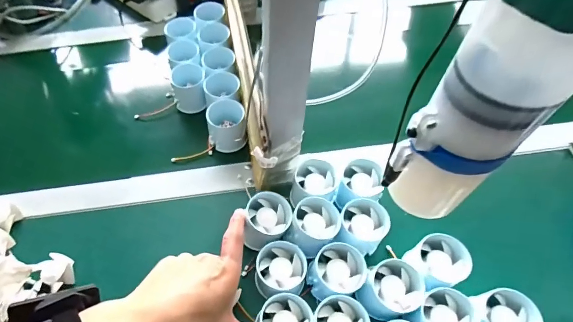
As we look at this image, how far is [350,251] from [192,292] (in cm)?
17.2

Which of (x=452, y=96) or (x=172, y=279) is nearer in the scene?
(x=452, y=96)

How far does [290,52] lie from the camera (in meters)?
0.31

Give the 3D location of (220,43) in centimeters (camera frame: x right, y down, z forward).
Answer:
(-10.7, -18.6, 57.4)

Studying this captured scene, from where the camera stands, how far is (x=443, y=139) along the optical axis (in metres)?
0.22

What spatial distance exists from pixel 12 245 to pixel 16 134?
36.3 centimetres

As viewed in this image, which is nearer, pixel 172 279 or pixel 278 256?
pixel 172 279

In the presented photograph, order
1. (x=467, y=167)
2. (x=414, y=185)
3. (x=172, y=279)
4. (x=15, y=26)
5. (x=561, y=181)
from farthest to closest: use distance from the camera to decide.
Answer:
(x=15, y=26) > (x=561, y=181) > (x=172, y=279) > (x=414, y=185) > (x=467, y=167)

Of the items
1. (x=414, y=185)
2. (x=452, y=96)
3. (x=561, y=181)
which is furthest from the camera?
(x=561, y=181)

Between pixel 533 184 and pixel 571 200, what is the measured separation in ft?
0.15

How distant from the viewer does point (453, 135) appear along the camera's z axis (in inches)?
8.40

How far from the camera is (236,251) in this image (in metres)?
0.34

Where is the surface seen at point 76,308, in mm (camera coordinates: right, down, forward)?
(-174, 123, 274)

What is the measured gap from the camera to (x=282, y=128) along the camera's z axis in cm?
38.8

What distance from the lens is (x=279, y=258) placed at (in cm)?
37.9

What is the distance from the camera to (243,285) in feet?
1.32

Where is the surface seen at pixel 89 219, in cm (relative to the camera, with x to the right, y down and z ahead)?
(-27.2, 8.0, 46.4)

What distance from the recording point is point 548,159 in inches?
20.89

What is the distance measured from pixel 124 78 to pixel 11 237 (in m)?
1.53

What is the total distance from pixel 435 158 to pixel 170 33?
50.0cm

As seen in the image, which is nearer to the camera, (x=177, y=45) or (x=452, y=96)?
(x=452, y=96)

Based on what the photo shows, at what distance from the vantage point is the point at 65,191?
0.46m

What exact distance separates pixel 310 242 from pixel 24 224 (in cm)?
36.5
